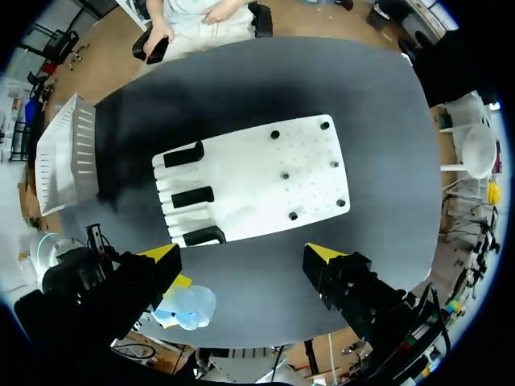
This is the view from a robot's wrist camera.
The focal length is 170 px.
Width across the white board at pixel column 265, row 177, please. Tell me briefly.
Best guess: 160 mm.
The white board at pixel column 265, row 177 or the case at pixel column 186, row 307, which one's closer? Tell me briefly.
It's the case.
Tell me how far it is between the case at pixel column 186, row 307 and the white board at pixel column 265, row 177. Tell me briefly.
About 194 mm apart.
